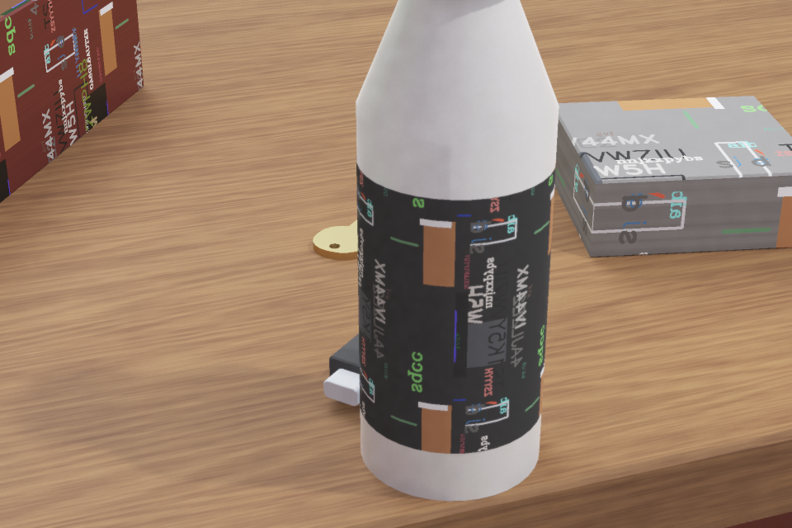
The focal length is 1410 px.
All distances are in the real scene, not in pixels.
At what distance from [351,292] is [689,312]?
0.111m

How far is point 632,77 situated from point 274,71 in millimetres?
167

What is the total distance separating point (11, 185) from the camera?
0.535m

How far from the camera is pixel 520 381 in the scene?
358 mm

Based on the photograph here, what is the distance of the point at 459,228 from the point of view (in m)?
0.331

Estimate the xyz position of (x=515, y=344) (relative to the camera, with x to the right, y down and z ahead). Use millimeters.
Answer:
(30, 20, 351)

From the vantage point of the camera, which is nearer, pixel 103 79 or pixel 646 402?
pixel 646 402

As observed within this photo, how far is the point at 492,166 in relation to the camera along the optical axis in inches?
12.78

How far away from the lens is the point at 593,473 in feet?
1.242

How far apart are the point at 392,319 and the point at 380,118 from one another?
0.052 m

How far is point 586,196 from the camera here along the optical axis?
1.610 ft

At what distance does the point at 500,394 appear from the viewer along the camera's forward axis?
1.166ft

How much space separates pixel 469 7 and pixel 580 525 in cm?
14.8

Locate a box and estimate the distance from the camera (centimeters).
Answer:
(675, 176), 48.0 centimeters

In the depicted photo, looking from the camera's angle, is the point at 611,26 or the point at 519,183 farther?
the point at 611,26

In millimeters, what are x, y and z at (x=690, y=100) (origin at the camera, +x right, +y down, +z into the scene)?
(114, -63, 545)

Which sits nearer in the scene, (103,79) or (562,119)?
(562,119)

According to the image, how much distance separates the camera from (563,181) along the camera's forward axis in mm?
525
